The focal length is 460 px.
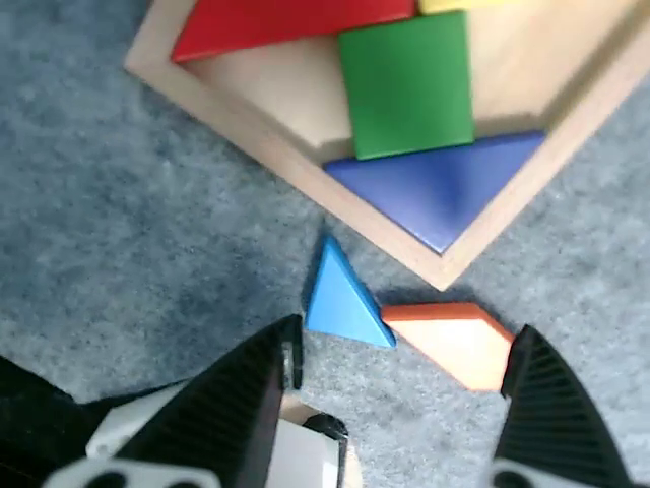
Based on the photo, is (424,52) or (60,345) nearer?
(424,52)

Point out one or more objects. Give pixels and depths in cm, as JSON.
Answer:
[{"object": "deep blue triangle", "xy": [447, 194], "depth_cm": 14.2}, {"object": "lighter blue triangle", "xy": [341, 295], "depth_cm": 15.6}, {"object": "green square", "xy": [406, 87], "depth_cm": 12.9}]

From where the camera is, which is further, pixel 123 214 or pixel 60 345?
pixel 60 345

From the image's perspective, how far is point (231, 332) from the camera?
0.174 m

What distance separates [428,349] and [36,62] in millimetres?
157

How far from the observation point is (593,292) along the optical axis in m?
0.164

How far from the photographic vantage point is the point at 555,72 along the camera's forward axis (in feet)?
0.435

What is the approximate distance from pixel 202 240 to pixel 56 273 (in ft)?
0.184

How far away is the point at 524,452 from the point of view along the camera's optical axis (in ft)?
0.268

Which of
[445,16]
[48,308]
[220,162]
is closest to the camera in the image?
[445,16]

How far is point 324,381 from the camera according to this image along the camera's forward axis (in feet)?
0.597

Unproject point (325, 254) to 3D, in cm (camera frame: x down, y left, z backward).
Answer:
(0.3, 0.4, -15.2)

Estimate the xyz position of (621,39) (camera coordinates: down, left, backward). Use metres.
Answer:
(-0.057, -0.079, -0.127)

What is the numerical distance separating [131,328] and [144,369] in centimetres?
1.9

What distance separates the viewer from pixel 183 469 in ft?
0.244

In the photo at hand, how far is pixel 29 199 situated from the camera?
155 mm

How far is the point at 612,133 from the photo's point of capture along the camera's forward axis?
142 millimetres

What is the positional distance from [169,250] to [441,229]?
94 millimetres
